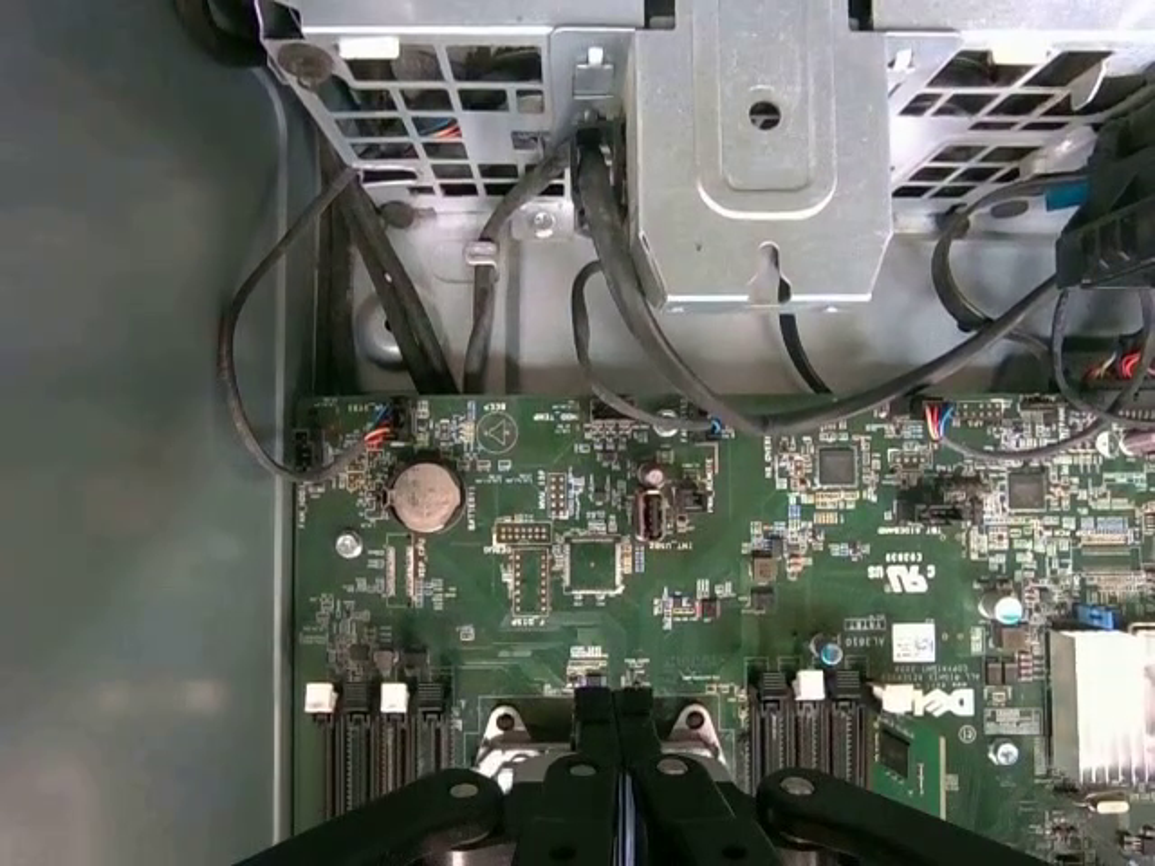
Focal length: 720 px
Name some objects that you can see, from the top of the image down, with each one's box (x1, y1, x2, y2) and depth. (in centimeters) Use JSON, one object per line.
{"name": "silver metal chassis", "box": [274, 0, 1155, 312], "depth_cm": 13.5}
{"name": "black cable", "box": [462, 141, 570, 393], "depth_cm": 19.7}
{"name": "black cable", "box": [578, 146, 1056, 437], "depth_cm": 14.5}
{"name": "black cable", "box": [337, 184, 458, 393], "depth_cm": 22.4}
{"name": "black cable", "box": [1052, 290, 1155, 429], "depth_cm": 20.7}
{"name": "black cable", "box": [938, 292, 1155, 462], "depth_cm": 20.4}
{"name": "black cable", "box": [778, 314, 832, 393], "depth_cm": 21.9}
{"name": "green circuit board", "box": [292, 395, 1155, 862], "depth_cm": 21.3}
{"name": "silver heat sink", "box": [1050, 631, 1155, 787], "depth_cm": 20.5}
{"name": "black memory slot", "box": [830, 671, 868, 787], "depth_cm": 20.2}
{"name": "black memory slot", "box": [749, 673, 798, 790], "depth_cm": 20.7}
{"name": "black memory slot", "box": [417, 682, 453, 774], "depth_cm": 20.7}
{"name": "black memory slot", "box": [796, 702, 830, 772], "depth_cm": 20.6}
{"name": "black memory slot", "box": [372, 714, 417, 797], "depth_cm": 20.7}
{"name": "black memory slot", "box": [339, 714, 374, 814], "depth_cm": 20.7}
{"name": "black memory slot", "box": [319, 716, 343, 819], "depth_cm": 20.5}

